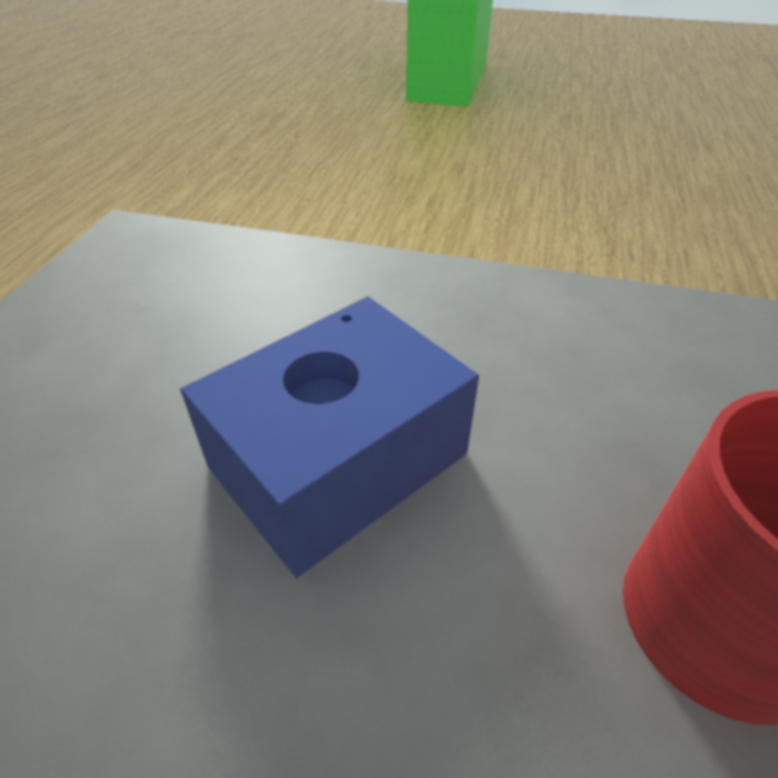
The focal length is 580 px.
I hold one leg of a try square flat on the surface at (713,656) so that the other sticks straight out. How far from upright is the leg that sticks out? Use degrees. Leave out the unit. 90
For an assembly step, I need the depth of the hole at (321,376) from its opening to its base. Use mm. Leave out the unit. 17
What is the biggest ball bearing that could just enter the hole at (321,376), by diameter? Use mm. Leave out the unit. 32
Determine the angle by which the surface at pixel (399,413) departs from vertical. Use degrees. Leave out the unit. 90
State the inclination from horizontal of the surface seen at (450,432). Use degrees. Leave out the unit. 90
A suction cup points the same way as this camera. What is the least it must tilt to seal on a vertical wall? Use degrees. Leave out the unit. 45
